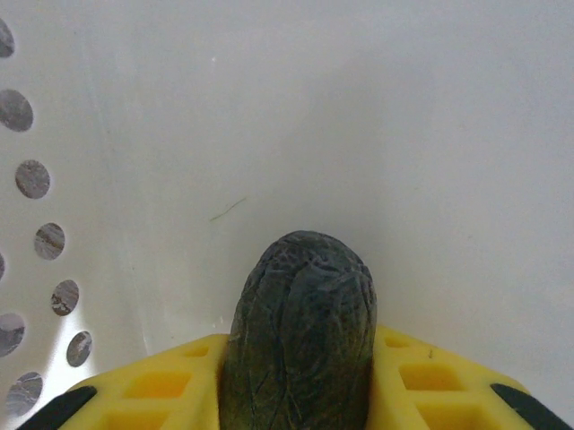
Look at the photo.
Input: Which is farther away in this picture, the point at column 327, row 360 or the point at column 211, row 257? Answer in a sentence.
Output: I'd go with the point at column 211, row 257.
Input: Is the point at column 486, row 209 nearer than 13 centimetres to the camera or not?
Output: Yes
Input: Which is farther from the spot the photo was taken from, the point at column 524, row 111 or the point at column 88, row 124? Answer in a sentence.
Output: It's the point at column 88, row 124.
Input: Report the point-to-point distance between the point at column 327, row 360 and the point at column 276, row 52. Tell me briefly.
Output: ~6.8 centimetres
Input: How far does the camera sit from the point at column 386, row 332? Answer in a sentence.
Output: Its depth is about 8.6 centimetres.
